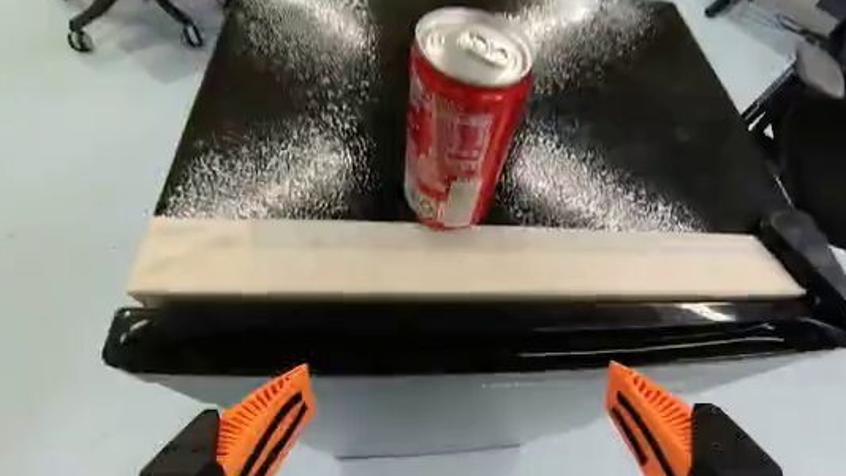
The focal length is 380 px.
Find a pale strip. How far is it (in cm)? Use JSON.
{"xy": [188, 256], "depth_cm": 19.7}
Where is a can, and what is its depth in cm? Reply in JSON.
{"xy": [470, 56], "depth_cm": 16.0}
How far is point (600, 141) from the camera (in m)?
0.306
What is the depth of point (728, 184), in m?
0.308
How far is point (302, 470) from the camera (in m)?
0.868
